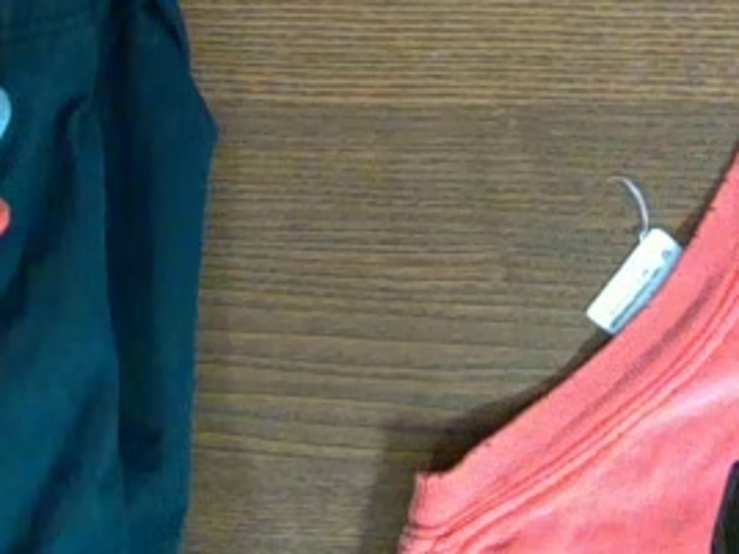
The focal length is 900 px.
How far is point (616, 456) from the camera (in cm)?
24.9
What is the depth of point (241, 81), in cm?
26.6
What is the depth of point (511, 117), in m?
0.260
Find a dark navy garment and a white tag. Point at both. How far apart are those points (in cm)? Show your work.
Dark navy garment: at (26, 425), depth ≈ 22.3 cm
White tag: at (638, 279), depth ≈ 25.3 cm
Gap across the image ≈ 16.8 cm
Depth gap = 25.3 - 22.3 = 3.0 cm
Distance = √(gap across the image² + depth gap²) = √(16.8² + 3.0²) = 17.1 cm
